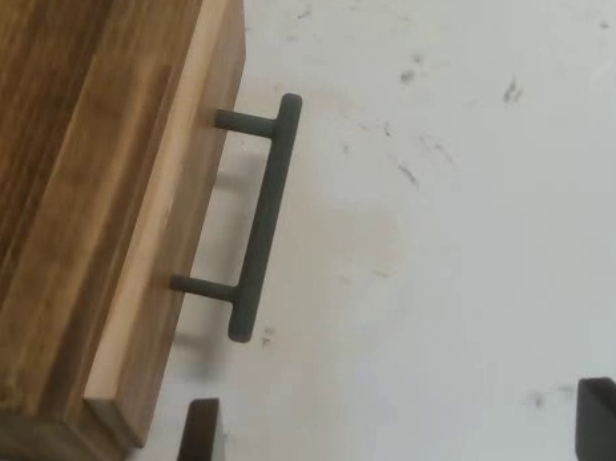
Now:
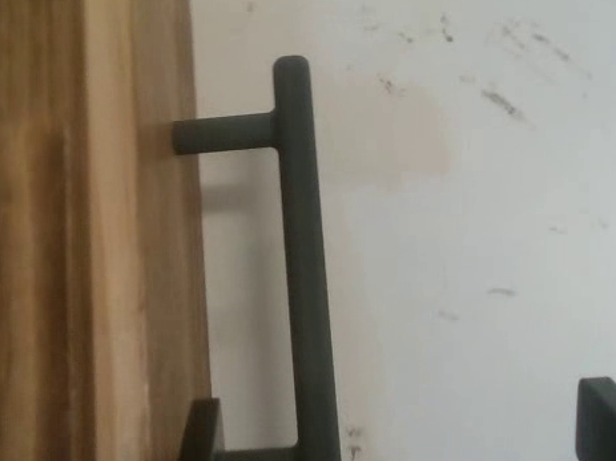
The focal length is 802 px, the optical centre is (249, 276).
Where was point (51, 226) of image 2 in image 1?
[152, 105]
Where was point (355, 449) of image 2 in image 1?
[266, 340]
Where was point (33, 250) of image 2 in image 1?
[140, 112]
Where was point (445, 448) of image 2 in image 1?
[321, 351]
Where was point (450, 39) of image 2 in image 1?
[388, 134]
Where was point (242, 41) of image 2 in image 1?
[267, 103]
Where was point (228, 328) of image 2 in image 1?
[209, 252]
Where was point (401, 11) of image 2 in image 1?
[364, 112]
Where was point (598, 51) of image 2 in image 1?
[470, 162]
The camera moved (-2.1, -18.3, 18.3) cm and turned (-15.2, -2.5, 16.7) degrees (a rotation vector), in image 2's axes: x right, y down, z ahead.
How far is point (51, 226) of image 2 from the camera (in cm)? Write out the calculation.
Match in image 1: (152, 105)
Lens distortion: small
Without the rotation = (152, 105) rotated by (15.2, 2.5, -16.7) degrees = (98, -97)
Shift in y = -97 - 226 = -323 px
Pixels from centre = -97 - 276 = -373 px
Depth = (focal length × move down - pixels from centre × move ahead) / shift = (802 × (-18.3) - (-373) × 18.3) / (-323) = (-14676.6 - (-6825.9)) / (-323) = -7850.7 / (-323) = 24.3 cm
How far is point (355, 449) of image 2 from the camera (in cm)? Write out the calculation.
Match in image 1: (266, 340)
Lens distortion: small
Without the rotation = (266, 340) rotated by (15.2, 2.5, -16.7) degrees = (288, 115)
Shift in y = 115 - 449 = -334 px
Pixels from centre = 115 - 276 = -161 px
Depth = (focal length × move down - pixels from centre × move ahead) / shift = (802 × (-18.3) - (-161) × 18.3) / (-334) = (-14676.6 - (-2946.3)) / (-334) = -11730.3 / (-334) = 35.1 cm
